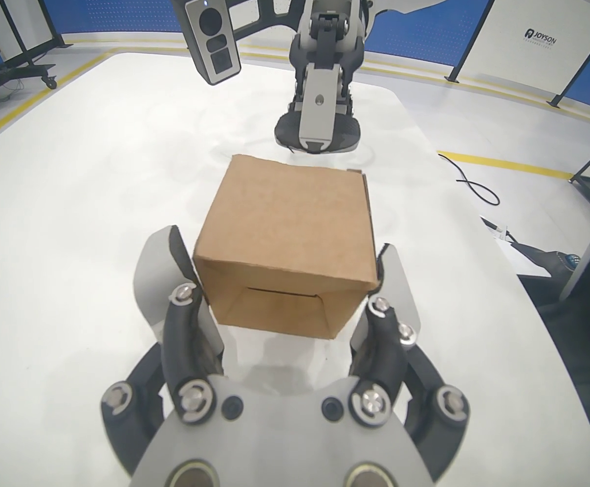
Input: Range to the carton near x=288, y=226 in inches?
Output: Roughly 4.2 in from the viewpoint.
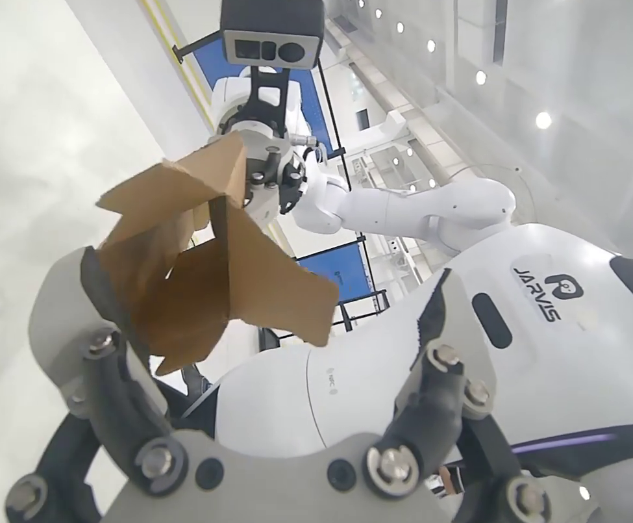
Input: Range to pixel x=402, y=60 in inches?
Output: Roughly 232.2 in from the viewpoint.
